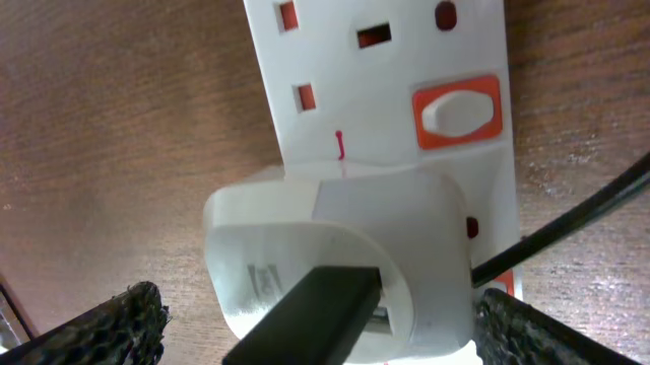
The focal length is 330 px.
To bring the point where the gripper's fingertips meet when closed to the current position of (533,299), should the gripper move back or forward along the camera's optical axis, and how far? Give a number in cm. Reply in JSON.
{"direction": "forward", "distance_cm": 2.0}

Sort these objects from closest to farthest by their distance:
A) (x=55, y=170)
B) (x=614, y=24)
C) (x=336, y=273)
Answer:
(x=336, y=273), (x=614, y=24), (x=55, y=170)

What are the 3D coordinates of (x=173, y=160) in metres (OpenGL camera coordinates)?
(-0.071, 0.010, -0.157)

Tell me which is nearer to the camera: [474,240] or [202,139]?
[474,240]

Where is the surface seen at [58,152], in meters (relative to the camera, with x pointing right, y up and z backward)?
(-0.152, 0.017, -0.188)

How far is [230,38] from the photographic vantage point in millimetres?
127

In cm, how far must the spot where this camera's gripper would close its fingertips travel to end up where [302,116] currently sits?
5.4

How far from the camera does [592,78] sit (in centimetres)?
9.1

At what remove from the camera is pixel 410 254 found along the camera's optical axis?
2.49 inches

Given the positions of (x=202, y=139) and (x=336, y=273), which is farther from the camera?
(x=202, y=139)

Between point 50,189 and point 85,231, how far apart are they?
0.113 feet

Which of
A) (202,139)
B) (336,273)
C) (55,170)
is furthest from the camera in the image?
(55,170)

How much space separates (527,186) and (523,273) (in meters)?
0.032

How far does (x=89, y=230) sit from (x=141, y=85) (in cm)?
10.7

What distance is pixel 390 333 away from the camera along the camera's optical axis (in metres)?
0.068

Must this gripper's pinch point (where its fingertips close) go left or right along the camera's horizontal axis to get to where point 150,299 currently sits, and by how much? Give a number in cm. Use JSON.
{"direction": "left", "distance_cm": 4.6}

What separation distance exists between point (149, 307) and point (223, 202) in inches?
1.44

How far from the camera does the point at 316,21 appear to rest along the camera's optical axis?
0.086m

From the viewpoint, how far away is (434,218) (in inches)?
2.53

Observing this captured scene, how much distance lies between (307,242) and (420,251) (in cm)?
2.3

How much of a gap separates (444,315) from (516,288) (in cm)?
4.3

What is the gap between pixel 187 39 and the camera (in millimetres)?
134

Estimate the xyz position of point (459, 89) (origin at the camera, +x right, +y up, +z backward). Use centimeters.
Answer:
(3.4, 2.3, -8.1)

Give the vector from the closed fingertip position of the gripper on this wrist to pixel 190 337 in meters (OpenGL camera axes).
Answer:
(-0.078, -0.058, -0.101)

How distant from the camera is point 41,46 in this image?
0.167m

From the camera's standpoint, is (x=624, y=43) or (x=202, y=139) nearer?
(x=624, y=43)

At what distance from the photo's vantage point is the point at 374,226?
0.064 metres
